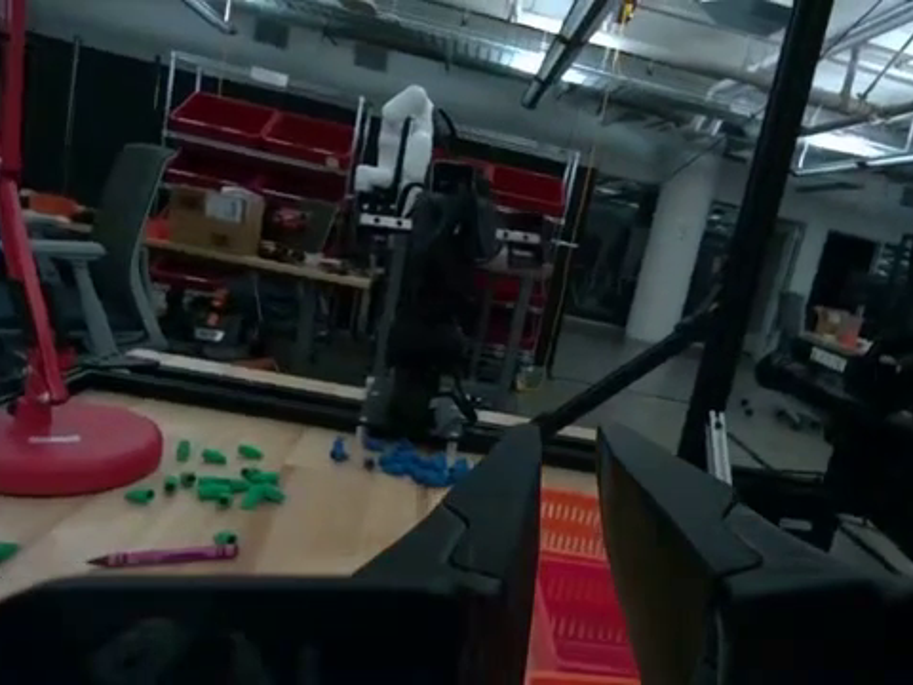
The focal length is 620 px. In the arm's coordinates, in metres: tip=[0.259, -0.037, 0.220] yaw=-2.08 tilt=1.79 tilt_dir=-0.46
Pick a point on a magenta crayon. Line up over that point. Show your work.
Magenta crayon: pixel (149, 558)
Spot straight below the gripper: below the image
Error right in the image ≈ -0.231 m
Error up in the image ≈ 0.298 m
Image right, in the arm's axes = (cos(yaw), sin(yaw)) = (cos(-2.08), sin(-2.08)) = (-0.487, -0.873)
Image up, in the arm's axes = (-sin(yaw), cos(yaw)) = (0.873, -0.487)
Move = error right × image right + error up × image up = -0.231 × (-0.487, -0.873) + 0.298 × (0.873, -0.487) = (0.373, 0.057) m
New position = tip + move = (0.259, -0.037) + (0.373, 0.057) = (0.632, 0.020) m
Distance to move = √(0.373² + 0.057²) = 0.377 m
Lined up already (within 0.02 m)? 0.377 ≥ 0.02, so no
